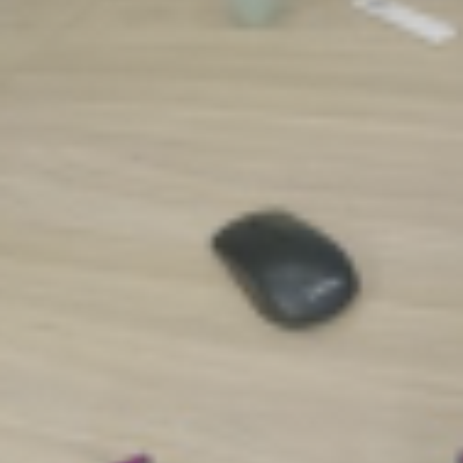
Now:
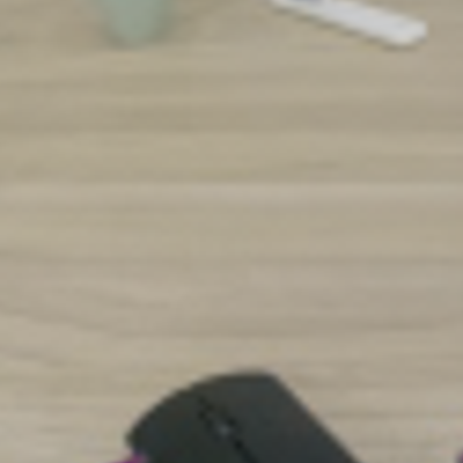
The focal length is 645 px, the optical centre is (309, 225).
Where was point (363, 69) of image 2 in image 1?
[405, 57]
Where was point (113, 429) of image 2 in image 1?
[227, 225]
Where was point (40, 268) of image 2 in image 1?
[191, 151]
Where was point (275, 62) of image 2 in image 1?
[347, 47]
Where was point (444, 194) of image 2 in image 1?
[433, 135]
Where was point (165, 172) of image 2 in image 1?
[269, 108]
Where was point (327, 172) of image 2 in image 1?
[365, 116]
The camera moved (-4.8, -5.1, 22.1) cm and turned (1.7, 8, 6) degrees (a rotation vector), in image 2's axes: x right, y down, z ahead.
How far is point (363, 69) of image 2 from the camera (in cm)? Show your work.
In image 1: (405, 57)
Lens distortion: too large to triangulate
Depth ~ 44.0 cm
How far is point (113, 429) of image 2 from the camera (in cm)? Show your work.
In image 1: (227, 225)
Lens distortion: too large to triangulate
Depth ~ 21.7 cm
